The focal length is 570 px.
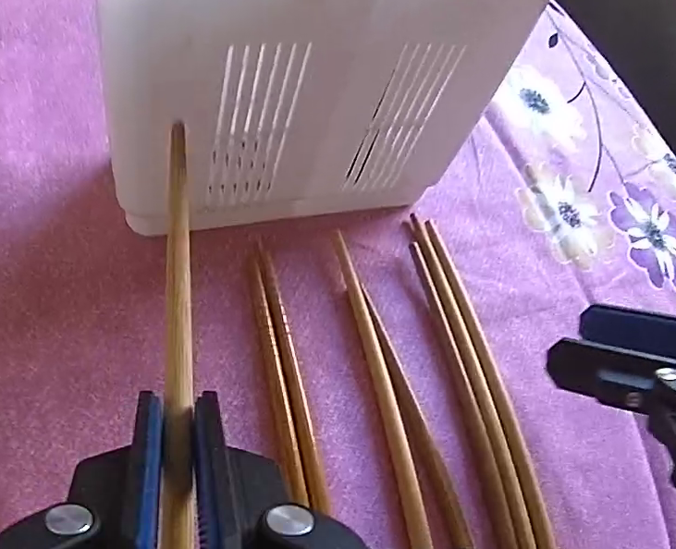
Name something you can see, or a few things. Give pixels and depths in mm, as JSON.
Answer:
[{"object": "white utensil holder", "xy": [319, 36], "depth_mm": 144}]

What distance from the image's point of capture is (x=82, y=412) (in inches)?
6.76

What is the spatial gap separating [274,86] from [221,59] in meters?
0.020

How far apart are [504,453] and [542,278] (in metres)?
0.089

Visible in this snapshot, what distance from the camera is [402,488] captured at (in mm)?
191

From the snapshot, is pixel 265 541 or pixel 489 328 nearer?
pixel 265 541

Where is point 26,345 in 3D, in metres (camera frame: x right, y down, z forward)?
(-0.107, 0.025, 0.176)

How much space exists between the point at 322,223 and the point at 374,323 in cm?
4.8

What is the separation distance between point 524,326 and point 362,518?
111mm

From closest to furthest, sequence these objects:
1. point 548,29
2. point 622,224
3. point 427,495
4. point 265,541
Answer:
1. point 265,541
2. point 427,495
3. point 622,224
4. point 548,29

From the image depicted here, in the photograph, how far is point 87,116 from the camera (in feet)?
0.760

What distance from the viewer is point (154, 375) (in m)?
0.186

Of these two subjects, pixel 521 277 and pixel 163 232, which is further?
pixel 521 277

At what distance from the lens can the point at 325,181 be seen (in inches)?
8.30

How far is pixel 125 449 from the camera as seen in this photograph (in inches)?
3.72

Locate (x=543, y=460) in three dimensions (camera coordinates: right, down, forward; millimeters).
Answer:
(88, 73, 215)

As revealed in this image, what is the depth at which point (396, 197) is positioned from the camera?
242 millimetres

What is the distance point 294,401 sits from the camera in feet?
0.640
